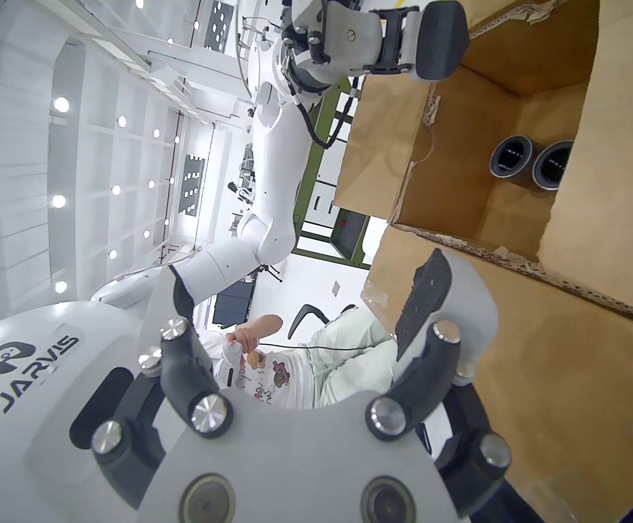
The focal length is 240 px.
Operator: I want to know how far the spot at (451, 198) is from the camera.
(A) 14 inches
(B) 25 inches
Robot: A
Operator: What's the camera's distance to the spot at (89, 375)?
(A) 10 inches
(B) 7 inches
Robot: B
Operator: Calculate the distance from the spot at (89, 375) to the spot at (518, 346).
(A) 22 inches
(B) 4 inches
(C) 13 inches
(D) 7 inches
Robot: C
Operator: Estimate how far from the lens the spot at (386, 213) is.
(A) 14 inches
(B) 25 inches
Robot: A
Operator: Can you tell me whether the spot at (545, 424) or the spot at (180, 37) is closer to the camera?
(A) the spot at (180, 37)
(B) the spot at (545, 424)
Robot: B
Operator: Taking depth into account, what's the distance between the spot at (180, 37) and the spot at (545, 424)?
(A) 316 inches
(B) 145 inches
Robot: A
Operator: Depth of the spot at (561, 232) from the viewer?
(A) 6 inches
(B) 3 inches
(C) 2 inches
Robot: A
